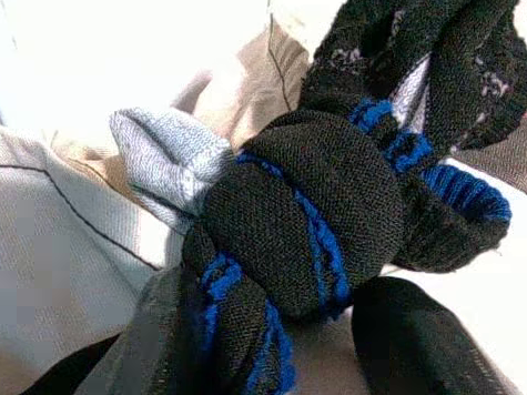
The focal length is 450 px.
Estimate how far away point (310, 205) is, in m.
0.085
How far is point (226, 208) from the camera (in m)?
0.090
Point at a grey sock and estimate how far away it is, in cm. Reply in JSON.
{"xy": [164, 152], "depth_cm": 11.0}
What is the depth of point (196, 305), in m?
0.083
